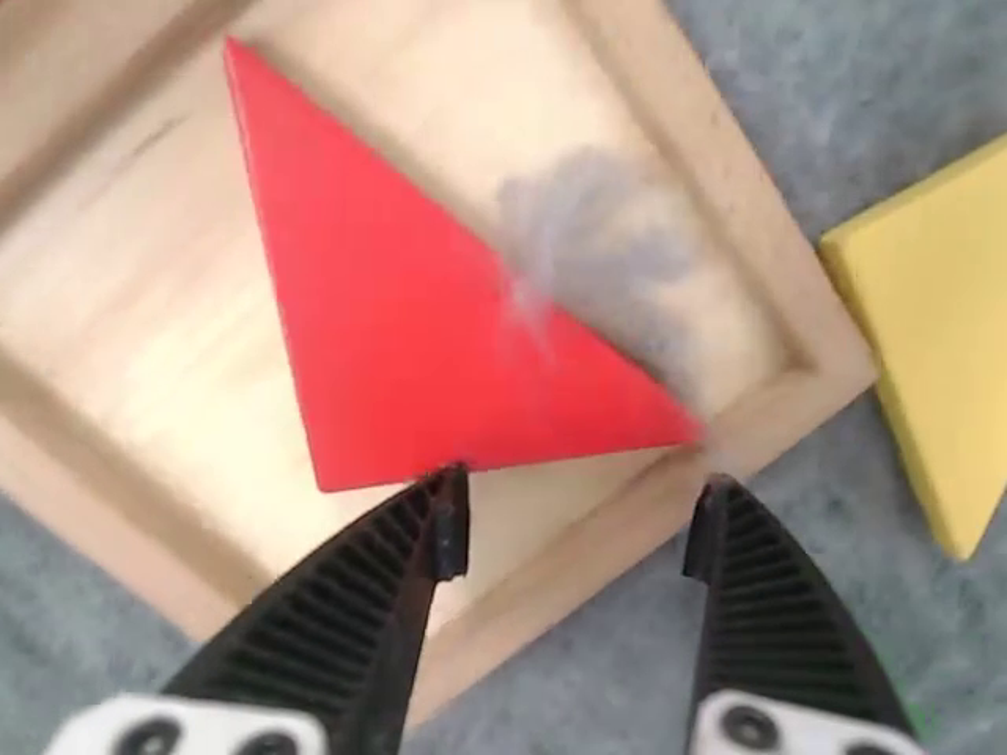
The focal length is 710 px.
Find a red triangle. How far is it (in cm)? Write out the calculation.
Position in the image: (427, 331)
Edges: (305, 430), (467, 231)
Size in the image = √((467 - 305)² + (430 - 231)²) = 257 px
True size ≈ 4.4 cm
Depth = focal length · true size / size in the image = 710 · 4.4 / 257 = 12.2 cm
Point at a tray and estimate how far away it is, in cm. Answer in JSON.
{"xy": [732, 189], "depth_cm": 11.8}
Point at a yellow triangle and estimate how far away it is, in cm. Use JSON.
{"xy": [930, 345], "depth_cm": 12.6}
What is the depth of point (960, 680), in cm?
15.5
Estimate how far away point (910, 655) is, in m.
0.153
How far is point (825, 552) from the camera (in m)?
0.145
